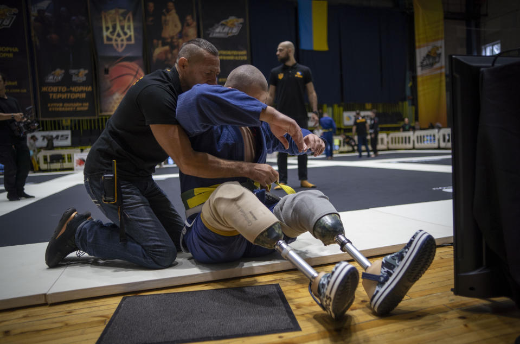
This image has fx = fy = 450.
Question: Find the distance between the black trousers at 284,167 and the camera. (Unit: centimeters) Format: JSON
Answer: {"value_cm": 498.0}

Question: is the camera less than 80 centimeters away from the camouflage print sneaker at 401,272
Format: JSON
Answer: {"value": false}

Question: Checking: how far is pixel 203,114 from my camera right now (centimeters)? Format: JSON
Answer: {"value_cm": 175.1}

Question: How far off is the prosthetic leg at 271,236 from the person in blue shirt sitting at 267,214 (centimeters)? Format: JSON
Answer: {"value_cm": 8.4}

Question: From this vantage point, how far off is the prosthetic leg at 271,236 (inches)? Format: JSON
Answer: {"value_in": 63.6}

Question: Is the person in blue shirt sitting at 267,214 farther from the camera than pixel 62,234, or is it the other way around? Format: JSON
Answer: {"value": "pixel 62,234"}

